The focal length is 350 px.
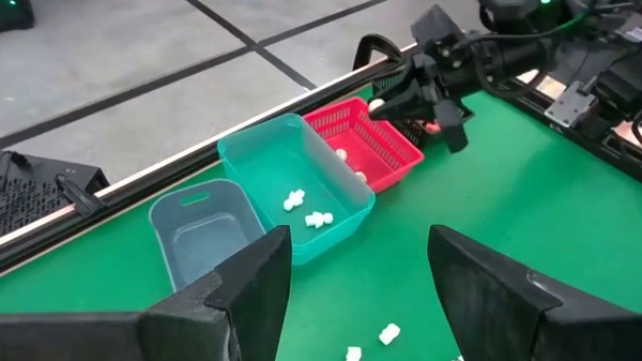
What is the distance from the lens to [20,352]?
0.123 ft

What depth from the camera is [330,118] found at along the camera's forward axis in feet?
1.772

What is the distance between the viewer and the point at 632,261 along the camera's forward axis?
48.4cm

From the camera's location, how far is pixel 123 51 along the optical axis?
205.3 centimetres

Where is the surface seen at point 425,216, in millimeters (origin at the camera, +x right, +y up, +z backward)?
(149, -52, -491)

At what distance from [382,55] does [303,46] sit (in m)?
1.777

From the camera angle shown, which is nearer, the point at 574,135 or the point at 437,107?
the point at 437,107

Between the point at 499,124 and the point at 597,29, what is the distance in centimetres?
32.6

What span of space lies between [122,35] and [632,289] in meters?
2.584

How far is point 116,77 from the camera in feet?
6.226

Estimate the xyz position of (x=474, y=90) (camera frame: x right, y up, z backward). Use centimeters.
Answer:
(17.3, 10.1, -38.6)

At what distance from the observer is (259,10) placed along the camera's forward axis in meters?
2.603

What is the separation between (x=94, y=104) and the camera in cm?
175.1

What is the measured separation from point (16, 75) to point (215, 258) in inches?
82.75

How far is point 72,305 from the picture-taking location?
360mm

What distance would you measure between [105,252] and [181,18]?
7.918 feet

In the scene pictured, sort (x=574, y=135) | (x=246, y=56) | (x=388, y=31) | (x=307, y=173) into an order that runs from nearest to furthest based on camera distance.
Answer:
(x=307, y=173), (x=574, y=135), (x=246, y=56), (x=388, y=31)

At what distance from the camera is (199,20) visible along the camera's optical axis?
2.393 m

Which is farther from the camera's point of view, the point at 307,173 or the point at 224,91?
the point at 224,91

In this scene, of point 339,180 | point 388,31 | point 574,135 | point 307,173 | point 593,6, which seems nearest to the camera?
point 593,6

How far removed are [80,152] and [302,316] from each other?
5.218 feet

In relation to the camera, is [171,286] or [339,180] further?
[339,180]

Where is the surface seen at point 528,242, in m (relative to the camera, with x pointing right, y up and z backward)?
(0.295, -0.089, -0.484)
